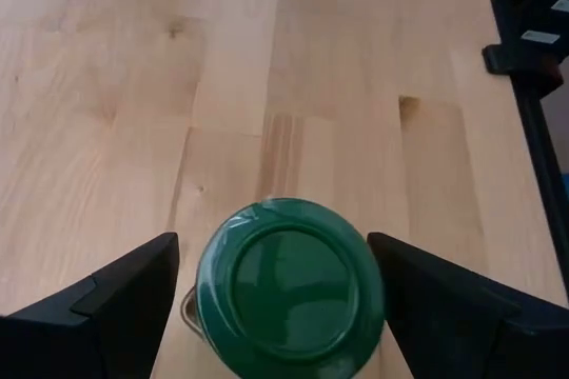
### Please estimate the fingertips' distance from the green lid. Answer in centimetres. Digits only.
2.8

